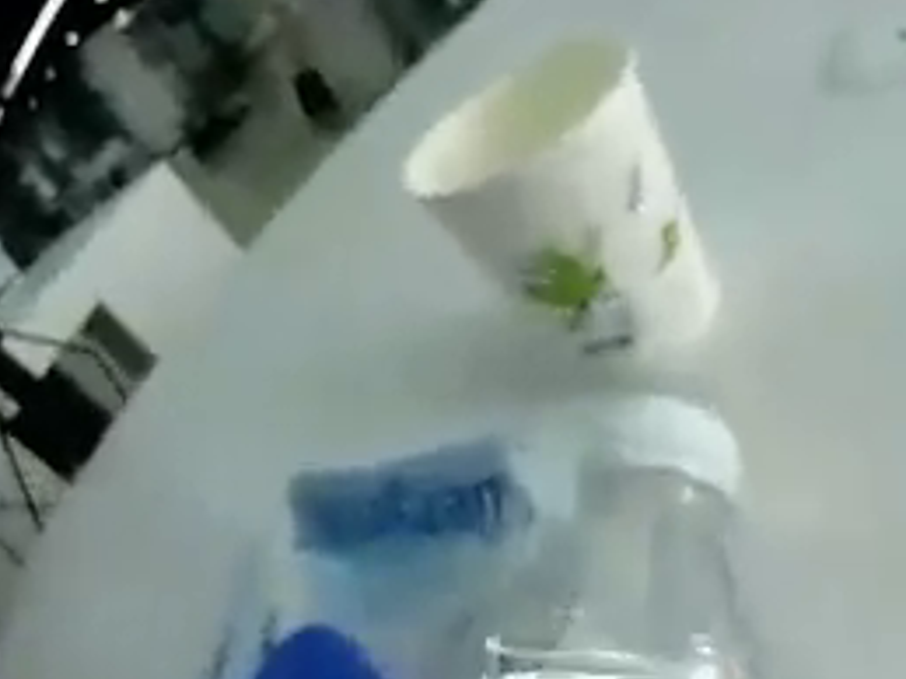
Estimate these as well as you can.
Query: the paper cup how wide
Report lengths in meters. Tell me briefly.
Result: For the paper cup, the width is 0.056 meters.
